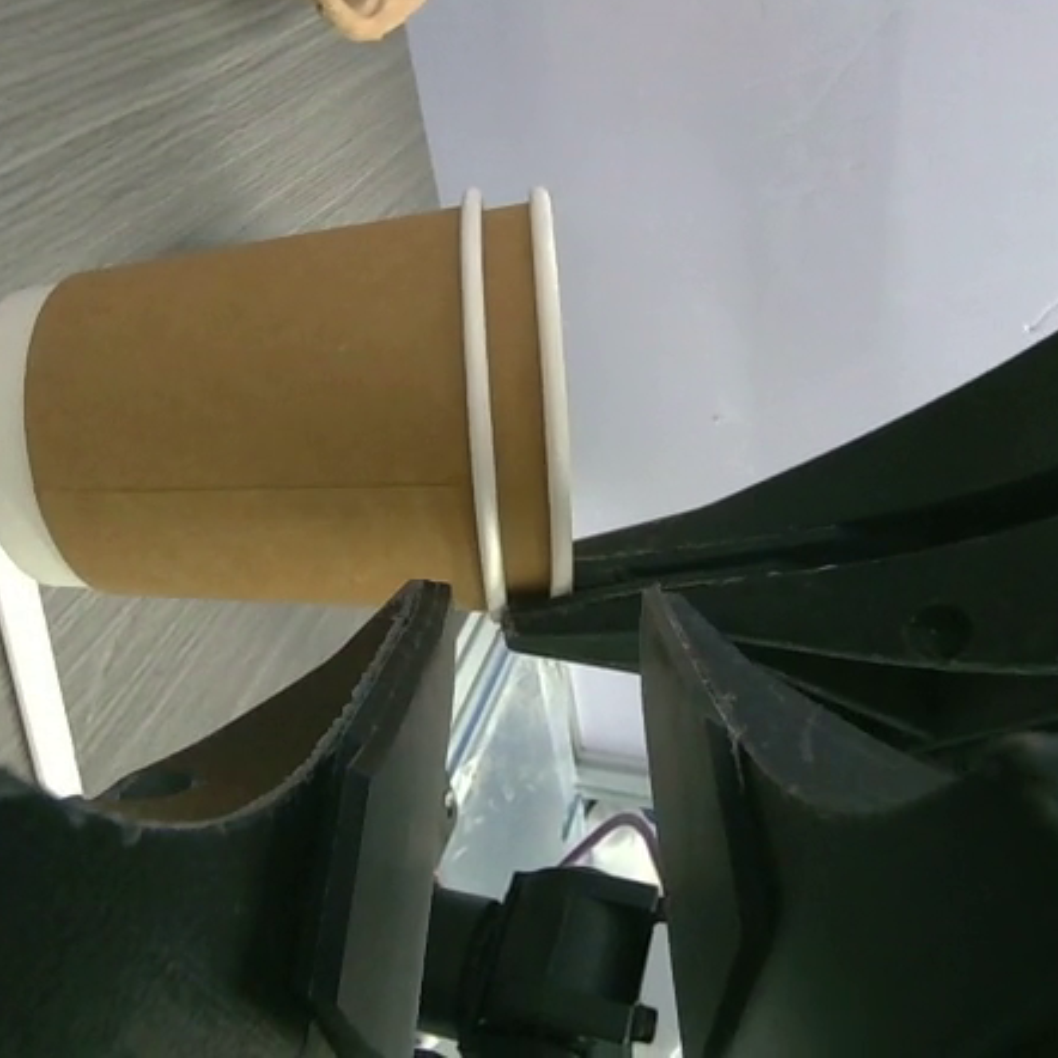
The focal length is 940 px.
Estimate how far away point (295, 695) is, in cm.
9.7
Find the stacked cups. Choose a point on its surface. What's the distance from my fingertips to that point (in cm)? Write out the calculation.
Where the fingertips would meet: pixel (543, 604), depth ≈ 14.9 cm
Stacked cups: pixel (276, 400), depth ≈ 15.9 cm
Ahead = object depth - fingertip depth = 15.9 - 14.9 = 1.0 cm
Right of the fingertips ≈ -4.5 cm
Down from the fingertips ≈ -3.3 cm
Distance = sqrt(ahead^2 + right^2 + down^2) = sqrt(1.0^2 + (-4.5)^2 + (-3.3)^2) = 5.7 cm
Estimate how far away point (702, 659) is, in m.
0.108
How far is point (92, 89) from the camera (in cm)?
27.0
